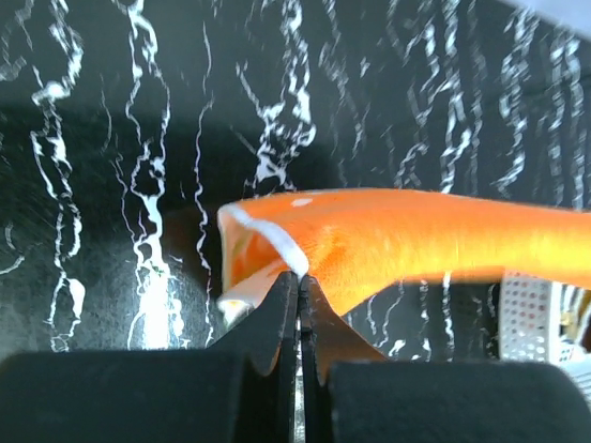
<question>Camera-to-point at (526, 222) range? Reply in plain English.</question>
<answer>The z-distance from the camera to the point at (526, 222) is 180 mm.</answer>
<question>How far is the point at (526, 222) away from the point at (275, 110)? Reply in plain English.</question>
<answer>The point at (275, 110) lies at a distance from the point at (526, 222) of about 241 mm.</answer>
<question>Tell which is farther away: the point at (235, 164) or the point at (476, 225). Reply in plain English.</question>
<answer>Of the point at (235, 164) and the point at (476, 225), the more distant from the viewpoint is the point at (235, 164).</answer>
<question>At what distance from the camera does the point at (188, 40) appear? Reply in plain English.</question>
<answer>Looking through the camera, the point at (188, 40) is about 330 mm away.</answer>
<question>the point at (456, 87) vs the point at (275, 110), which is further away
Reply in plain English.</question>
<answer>Of the point at (456, 87) and the point at (275, 110), the more remote from the camera is the point at (456, 87).</answer>
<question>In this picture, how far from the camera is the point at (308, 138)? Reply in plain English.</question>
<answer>In camera coordinates, the point at (308, 138) has a depth of 382 mm.</answer>
